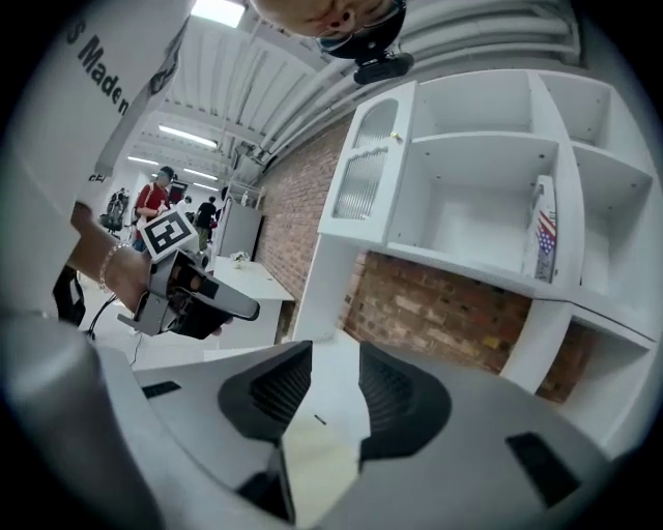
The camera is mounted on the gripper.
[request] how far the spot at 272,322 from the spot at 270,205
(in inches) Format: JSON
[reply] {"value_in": 67.4}
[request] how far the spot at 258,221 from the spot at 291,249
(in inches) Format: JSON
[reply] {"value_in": 49.9}
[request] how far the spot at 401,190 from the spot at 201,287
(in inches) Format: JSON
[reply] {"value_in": 17.6}
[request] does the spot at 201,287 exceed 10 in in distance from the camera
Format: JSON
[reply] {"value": false}
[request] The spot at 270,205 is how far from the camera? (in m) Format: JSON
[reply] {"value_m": 2.141}
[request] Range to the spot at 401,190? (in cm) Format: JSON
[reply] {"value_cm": 36.8}
